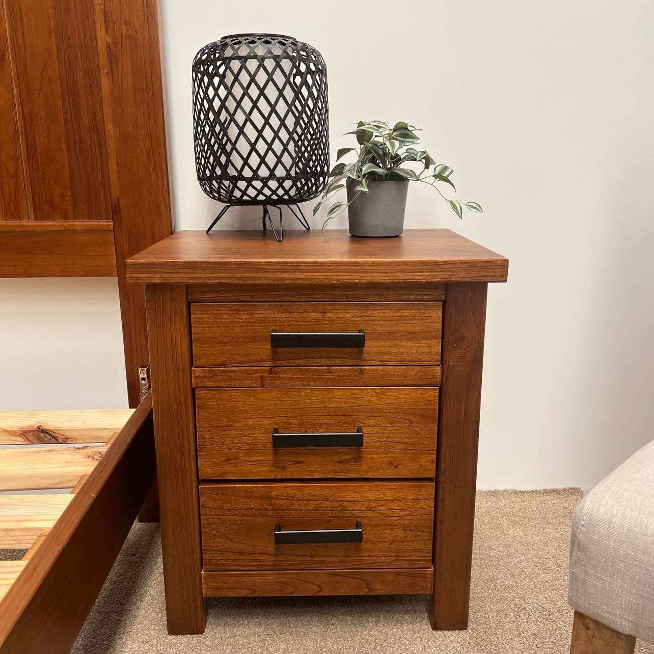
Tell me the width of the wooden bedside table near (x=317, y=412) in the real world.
0.54 m

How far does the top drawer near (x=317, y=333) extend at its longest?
0.36 m

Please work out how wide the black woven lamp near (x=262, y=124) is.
0.21 m

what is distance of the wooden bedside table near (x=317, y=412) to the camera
1.31 m

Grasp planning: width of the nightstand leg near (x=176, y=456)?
0.06 m

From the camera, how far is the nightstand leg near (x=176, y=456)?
1.32 m

